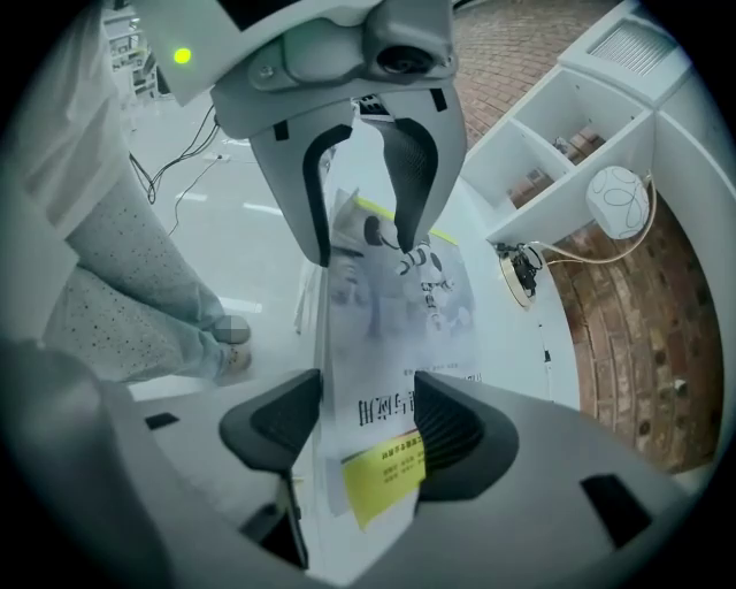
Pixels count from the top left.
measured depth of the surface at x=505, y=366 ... 0.217 m
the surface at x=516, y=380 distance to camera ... 0.222 m
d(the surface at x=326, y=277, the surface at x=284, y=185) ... 0.066 m
